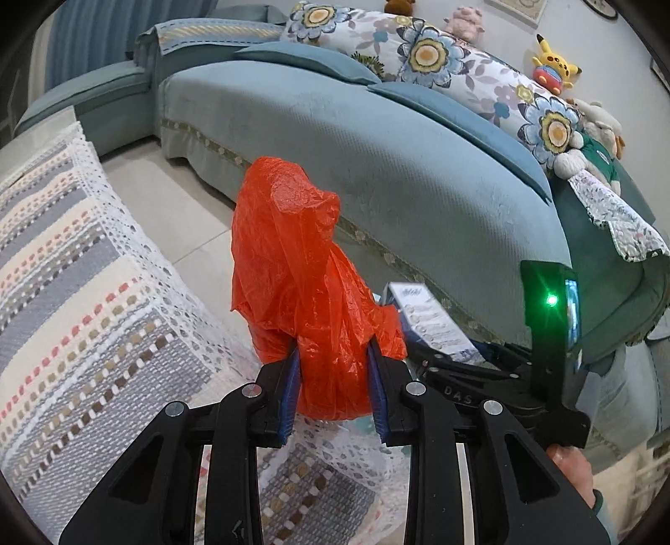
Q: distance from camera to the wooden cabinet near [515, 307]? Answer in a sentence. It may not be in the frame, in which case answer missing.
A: missing
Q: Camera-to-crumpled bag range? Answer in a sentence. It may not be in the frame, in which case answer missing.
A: It's roughly 10.7 centimetres from the lens.
